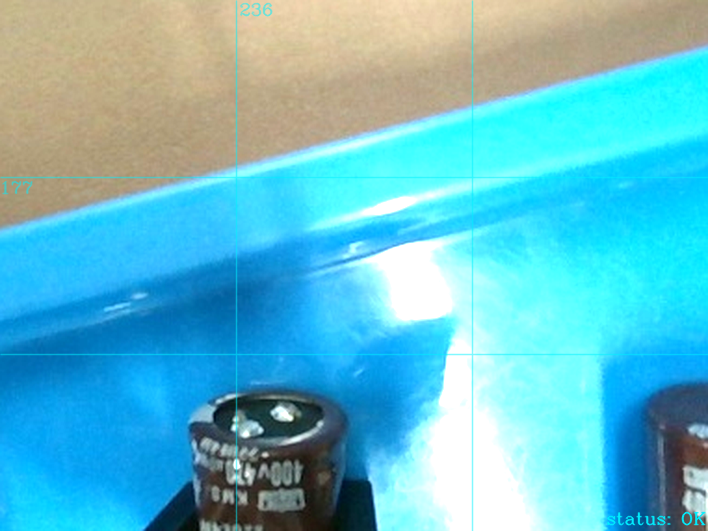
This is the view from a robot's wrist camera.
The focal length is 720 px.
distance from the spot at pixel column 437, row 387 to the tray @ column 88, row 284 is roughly 7.6 cm
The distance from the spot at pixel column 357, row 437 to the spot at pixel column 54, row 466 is 6.4 cm.
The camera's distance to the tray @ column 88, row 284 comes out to 11.2 cm.
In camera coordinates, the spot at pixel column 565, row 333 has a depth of 15.5 cm.
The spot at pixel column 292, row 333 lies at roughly 14.8 cm from the camera.
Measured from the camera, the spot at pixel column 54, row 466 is 14.7 cm away.
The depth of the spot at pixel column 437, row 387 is 15.4 cm.
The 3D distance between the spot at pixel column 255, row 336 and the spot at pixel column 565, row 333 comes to 6.5 cm.
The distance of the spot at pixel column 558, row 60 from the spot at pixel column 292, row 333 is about 7.6 cm.
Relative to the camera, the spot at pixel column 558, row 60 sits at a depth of 14.6 cm.
